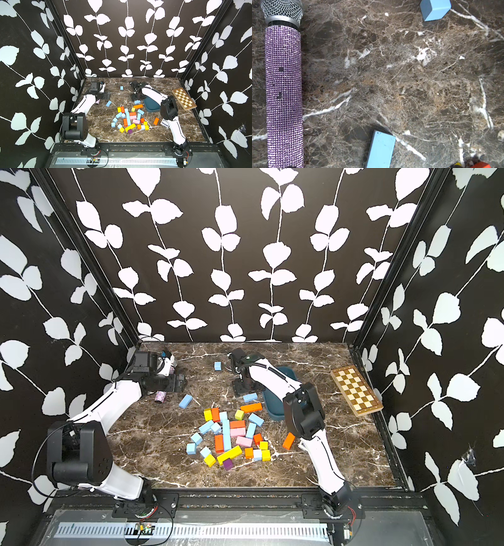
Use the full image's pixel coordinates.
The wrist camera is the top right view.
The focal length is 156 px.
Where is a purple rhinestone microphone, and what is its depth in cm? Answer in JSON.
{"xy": [284, 93], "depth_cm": 17.6}
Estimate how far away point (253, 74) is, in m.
0.214
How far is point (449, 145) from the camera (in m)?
0.220
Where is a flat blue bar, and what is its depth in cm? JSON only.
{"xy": [378, 159], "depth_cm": 19.6}
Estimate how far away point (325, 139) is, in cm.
20.8
